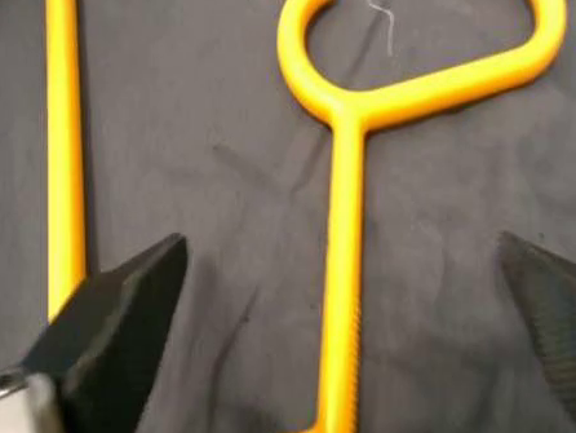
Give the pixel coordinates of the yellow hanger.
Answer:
(340, 202)

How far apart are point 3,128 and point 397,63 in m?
0.157

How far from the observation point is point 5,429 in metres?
0.065

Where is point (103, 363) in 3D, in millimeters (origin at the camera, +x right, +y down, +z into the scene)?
(-36, 22, 81)

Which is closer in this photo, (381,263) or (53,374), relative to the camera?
(53,374)

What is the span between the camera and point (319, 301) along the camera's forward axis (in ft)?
0.464

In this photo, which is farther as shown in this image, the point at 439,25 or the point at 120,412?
the point at 439,25

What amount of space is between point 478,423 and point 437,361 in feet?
0.063

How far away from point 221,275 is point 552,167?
0.410ft

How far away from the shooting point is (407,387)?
5.22 inches

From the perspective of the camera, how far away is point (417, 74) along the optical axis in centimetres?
16.9

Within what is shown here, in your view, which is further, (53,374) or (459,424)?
(459,424)

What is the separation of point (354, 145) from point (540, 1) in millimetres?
89

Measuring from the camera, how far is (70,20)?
17.8 cm

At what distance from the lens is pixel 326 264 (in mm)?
145

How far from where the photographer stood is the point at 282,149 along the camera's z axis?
162 mm

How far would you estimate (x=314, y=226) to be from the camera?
15.0cm

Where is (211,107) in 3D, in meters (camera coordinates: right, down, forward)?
(-0.030, -0.032, 0.170)
